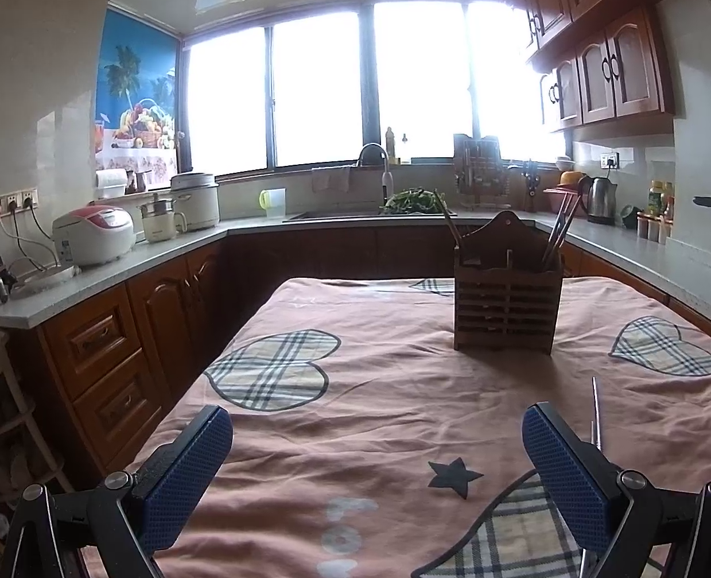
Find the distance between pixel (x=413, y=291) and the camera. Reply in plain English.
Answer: Its depth is about 0.702 metres.
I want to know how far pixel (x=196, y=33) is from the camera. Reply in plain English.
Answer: Roughly 1.930 metres.
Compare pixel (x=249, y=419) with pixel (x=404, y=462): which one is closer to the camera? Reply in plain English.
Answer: Pixel (x=404, y=462), it seems.
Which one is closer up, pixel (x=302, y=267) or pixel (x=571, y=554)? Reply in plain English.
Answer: That's pixel (x=571, y=554).
